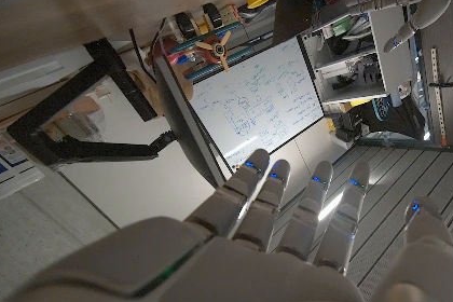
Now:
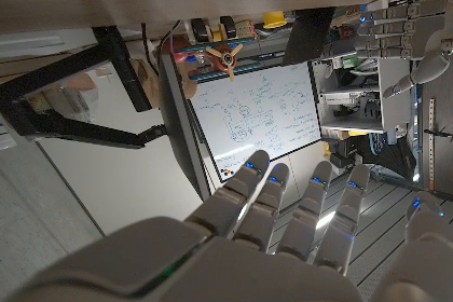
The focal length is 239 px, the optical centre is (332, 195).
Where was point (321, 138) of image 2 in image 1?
[324, 115]
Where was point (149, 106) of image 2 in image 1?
[154, 113]
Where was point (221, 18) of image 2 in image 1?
[204, 8]
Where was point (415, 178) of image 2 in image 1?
[426, 137]
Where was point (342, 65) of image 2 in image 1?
[333, 33]
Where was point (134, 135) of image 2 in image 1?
[146, 146]
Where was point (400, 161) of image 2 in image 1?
[408, 122]
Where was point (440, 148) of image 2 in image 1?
[448, 99]
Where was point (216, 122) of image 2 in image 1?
[218, 119]
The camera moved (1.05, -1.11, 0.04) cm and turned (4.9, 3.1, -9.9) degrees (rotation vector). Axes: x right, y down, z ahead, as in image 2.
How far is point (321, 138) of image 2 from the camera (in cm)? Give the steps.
In image 1: (324, 115)
Lens distortion: small, but non-square pixels can throw off triangulation
Estimated depth ≈ 271.1 cm
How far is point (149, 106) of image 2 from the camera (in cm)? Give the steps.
In image 1: (154, 113)
Lens distortion: small, but non-square pixels can throw off triangulation
Estimated depth ≈ 59.9 cm
